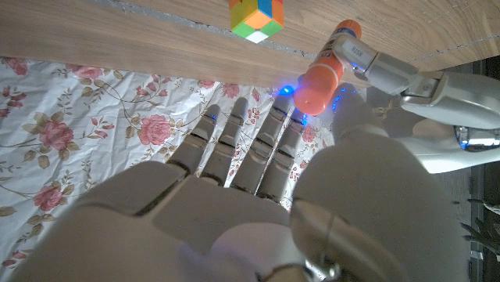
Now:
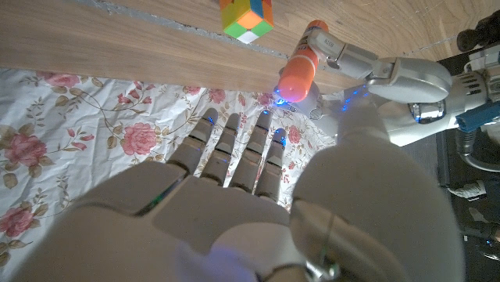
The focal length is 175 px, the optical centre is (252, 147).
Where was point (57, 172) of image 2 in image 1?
[82, 157]
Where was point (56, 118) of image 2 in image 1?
[82, 108]
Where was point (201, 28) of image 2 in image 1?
[212, 25]
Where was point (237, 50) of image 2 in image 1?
[250, 46]
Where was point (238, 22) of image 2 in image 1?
[246, 22]
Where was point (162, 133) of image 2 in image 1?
[176, 125]
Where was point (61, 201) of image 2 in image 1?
[85, 183]
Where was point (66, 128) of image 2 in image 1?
[90, 117]
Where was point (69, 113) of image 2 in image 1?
[93, 104]
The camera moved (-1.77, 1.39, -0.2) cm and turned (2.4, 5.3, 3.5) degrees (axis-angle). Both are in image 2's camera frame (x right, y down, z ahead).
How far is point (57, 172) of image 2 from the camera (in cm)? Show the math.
Same point in image 1: (82, 157)
Lens distortion: small
Without the rotation = (82, 157) rotated by (-2.4, -5.3, -3.5) degrees = (48, 178)
Disparity in x = 48 − 57 = -9 px, too small to triangulate
Estimated depth ≈ 37.1 cm
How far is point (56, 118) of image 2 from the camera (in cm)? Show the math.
Same point in image 1: (82, 108)
Lens distortion: small
Without the rotation = (82, 108) rotated by (-2.4, -5.3, -3.5) degrees = (47, 124)
Disparity in x = 47 − 56 = -9 px, too small to triangulate
Estimated depth ≈ 37.4 cm
